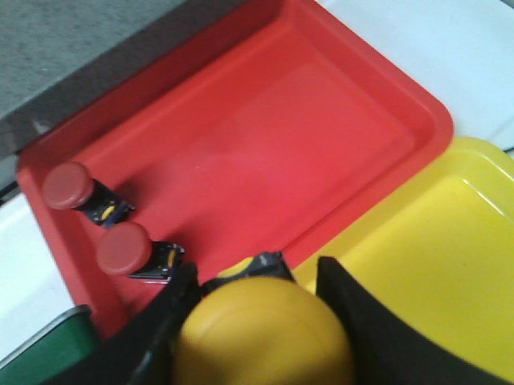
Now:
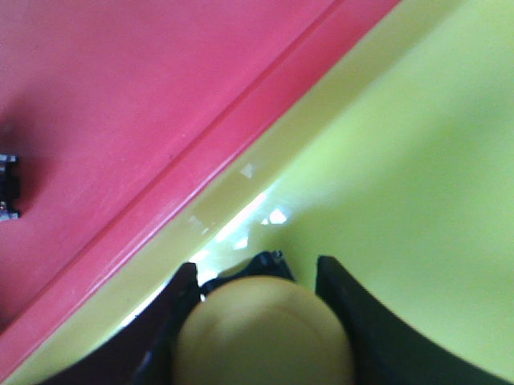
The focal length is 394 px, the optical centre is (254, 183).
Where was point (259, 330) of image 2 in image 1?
moved
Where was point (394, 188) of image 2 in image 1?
[392, 277]
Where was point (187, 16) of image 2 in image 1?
[287, 183]
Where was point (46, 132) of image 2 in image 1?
[205, 232]
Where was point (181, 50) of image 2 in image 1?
[282, 198]
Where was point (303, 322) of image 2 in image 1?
moved
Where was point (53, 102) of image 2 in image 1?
[211, 217]
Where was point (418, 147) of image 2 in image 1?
[404, 257]
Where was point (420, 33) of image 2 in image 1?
[403, 203]
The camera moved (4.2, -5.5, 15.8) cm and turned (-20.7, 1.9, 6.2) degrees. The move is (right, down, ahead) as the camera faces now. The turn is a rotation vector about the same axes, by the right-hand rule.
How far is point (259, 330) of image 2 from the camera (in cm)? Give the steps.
Same point in image 1: it moved, so can't triangulate
Depth ≈ 8.3 cm
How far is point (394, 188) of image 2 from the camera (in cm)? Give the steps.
Same point in image 1: (392, 277)
Lens distortion: small
Without the rotation = (392, 277) rotated by (20.7, -1.9, -6.2) degrees = (377, 118)
Disparity in y = 118 - 188 = -70 px
Pixels from centre = 118 - 183 = -65 px
Depth = (focal length * move down - pixels from centre * move ahead) / disparity = (394 * (-5.5) - (-65) * 15.8) / (-70) = (-2167 - (-1027)) / (-70) = -1140 / (-70) = 16.3 cm
